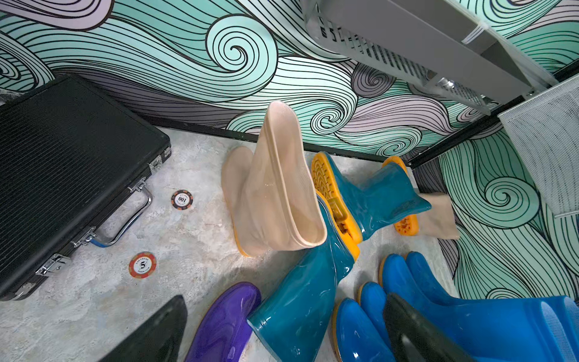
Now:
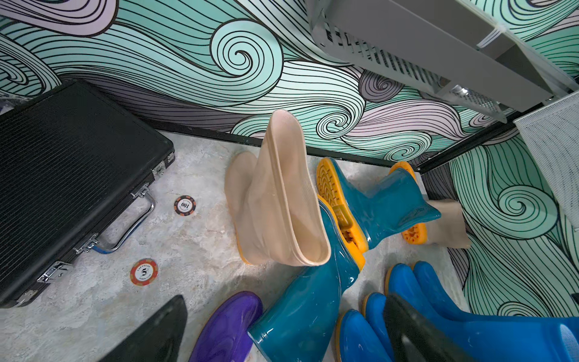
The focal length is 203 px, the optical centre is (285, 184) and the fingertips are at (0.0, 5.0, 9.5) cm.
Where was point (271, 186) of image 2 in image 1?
[269, 177]
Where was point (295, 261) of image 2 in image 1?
[293, 245]
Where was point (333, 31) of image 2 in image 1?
[327, 27]
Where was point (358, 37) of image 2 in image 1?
[352, 31]
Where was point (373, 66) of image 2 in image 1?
[368, 60]
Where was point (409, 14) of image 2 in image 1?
[399, 10]
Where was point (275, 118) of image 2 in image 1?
[272, 110]
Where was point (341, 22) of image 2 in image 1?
[336, 15]
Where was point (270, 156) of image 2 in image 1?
[268, 147]
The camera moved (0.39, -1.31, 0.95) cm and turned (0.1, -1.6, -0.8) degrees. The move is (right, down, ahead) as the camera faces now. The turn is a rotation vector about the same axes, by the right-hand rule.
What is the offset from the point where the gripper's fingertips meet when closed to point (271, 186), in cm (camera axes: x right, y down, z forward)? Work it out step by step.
Match in image 1: (269, 177)
Lens distortion: small
Without the rotation = (269, 177) rotated by (-0.1, 1.6, 0.8) degrees = (275, 177)
Parallax in y = 177 - 186 = -9 px, too small to triangulate
Estimated depth ≈ 22.8 cm
Right of the camera = (x - centre x) * depth / focal length = (271 - 285) * 22.8 / 203 = -1.6 cm
Down from the camera = (y - centre y) * depth / focal length = (186 - 184) * 22.8 / 203 = 0.2 cm
Offset = (right, down, depth) - fingertips = (-1.6, 0.2, 22.8) - (0.0, 5.0, 9.5) = (-1.6, -4.8, 13.3) cm
Between the fingers? no
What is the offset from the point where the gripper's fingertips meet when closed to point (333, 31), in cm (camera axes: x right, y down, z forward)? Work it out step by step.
Match in image 1: (327, 27)
Lens distortion: small
Without the rotation = (327, 27) rotated by (-0.1, 1.6, 0.8) degrees = (335, 27)
Parallax in y = 27 - 31 = -4 px, too small to triangulate
Estimated depth ≈ 21.4 cm
Right of the camera ≈ 5.1 cm
Down from the camera ≈ -15.2 cm
Offset = (right, down, depth) - fingertips = (5.1, -15.2, 21.4) - (0.0, 5.0, 9.5) = (5.1, -20.2, 11.9) cm
Between the fingers? no
